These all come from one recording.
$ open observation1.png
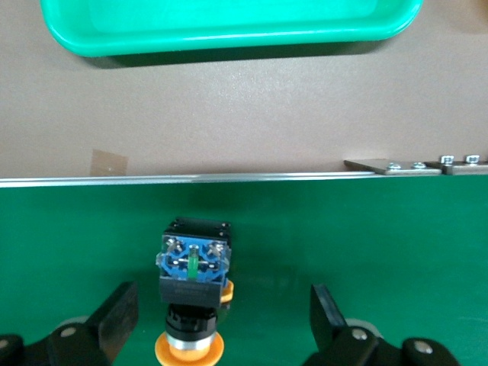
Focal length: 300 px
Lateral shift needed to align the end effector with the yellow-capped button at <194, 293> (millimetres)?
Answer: left: 15 mm
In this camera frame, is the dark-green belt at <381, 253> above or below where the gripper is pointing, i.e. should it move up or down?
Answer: up
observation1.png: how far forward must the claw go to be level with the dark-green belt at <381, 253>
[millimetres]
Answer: approx. 12 mm
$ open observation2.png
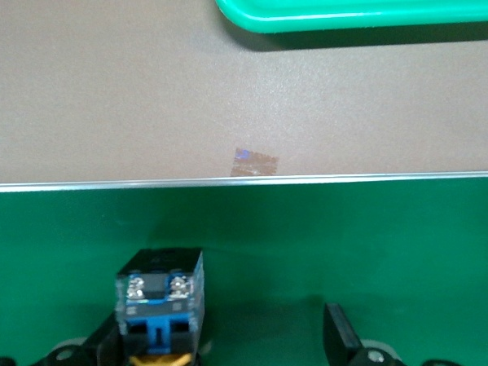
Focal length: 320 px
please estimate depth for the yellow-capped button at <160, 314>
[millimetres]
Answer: approx. 119 mm
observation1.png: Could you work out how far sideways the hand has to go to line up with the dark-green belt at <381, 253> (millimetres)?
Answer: right: 92 mm
